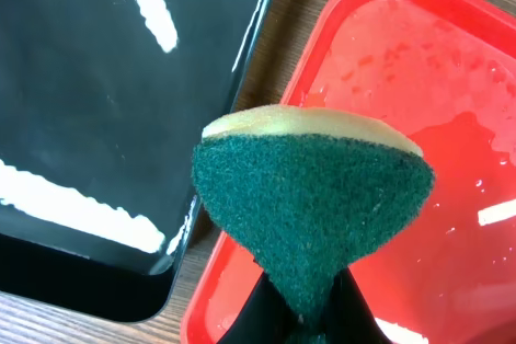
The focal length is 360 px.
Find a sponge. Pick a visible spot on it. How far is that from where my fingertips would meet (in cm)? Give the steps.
Where the fingertips would meet: at (305, 273), depth ≈ 9.5 cm
Sponge: at (313, 179), depth ≈ 7.1 cm
Forward = object depth − fingertip depth = 7.1 − 9.5 = -2.4 cm
Right of the fingertips ≈ 0.2 cm
Down from the fingertips ≈ -2.7 cm
Straight-line distance = √(forward² + right² + down²) = √((-2.4)² + 0.2² + (-2.7)²) = 3.6 cm
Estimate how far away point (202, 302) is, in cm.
24.2
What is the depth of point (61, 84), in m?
0.20
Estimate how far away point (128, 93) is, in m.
0.21
